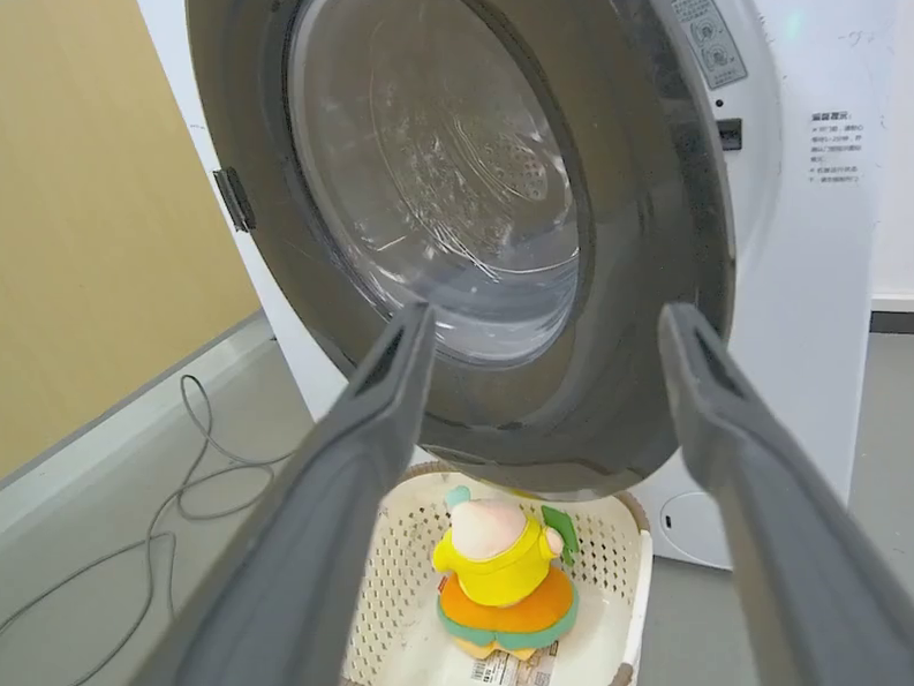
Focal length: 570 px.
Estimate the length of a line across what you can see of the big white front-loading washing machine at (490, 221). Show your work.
Actual size ~ 54.8 cm
Edges: (228, 221), (875, 221)
Apparent size = 875 - 228 = 647 px
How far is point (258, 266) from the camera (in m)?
0.617
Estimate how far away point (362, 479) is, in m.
0.075
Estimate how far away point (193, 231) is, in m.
1.136
